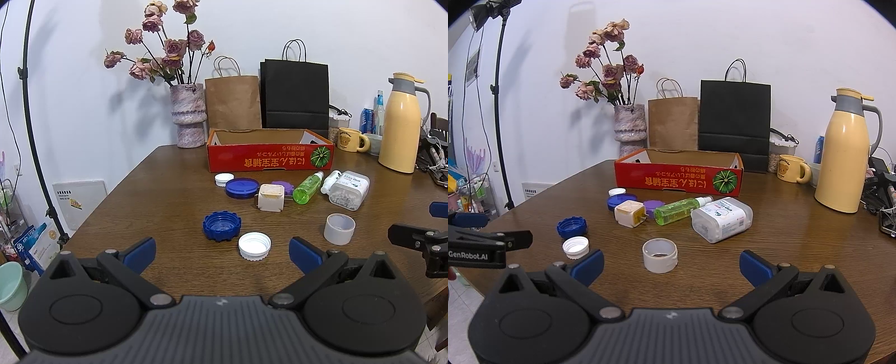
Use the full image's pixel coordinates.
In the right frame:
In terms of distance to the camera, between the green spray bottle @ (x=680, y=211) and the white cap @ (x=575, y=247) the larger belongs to the green spray bottle.
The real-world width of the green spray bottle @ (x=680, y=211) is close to 33 mm.
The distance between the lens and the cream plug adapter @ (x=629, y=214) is 349 mm.
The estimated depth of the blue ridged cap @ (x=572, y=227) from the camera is 332 mm.
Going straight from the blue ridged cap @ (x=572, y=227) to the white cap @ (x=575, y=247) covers 69 mm.
